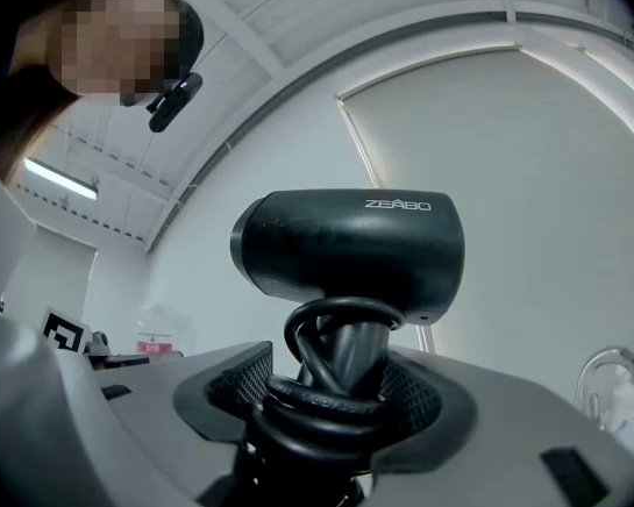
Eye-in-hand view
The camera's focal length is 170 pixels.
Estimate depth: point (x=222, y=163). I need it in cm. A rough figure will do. 152 cm
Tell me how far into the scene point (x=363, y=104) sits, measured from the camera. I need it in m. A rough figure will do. 0.94 m
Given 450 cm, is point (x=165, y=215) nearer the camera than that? yes
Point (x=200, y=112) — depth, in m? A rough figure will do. 1.27 m
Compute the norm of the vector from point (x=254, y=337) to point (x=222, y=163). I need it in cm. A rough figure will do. 171 cm
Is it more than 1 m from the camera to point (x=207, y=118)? yes
